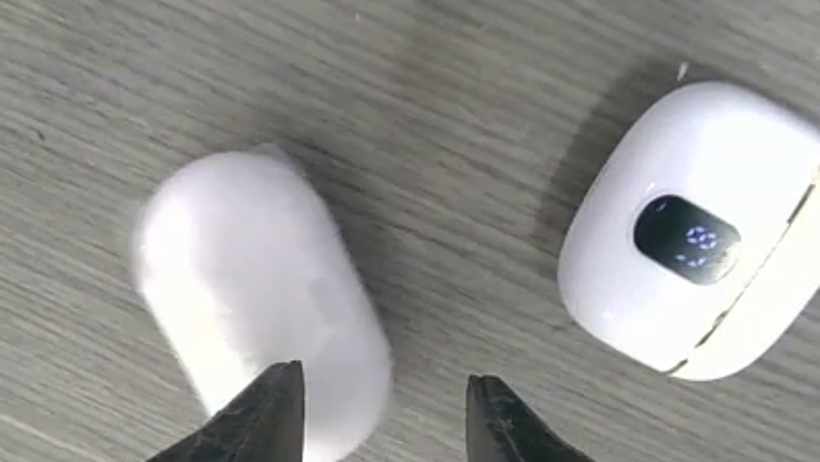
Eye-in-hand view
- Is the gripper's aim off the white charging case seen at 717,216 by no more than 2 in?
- No
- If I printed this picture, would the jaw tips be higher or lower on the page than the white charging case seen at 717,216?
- Lower
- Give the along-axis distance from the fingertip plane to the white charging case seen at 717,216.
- Roughly 0.7 in
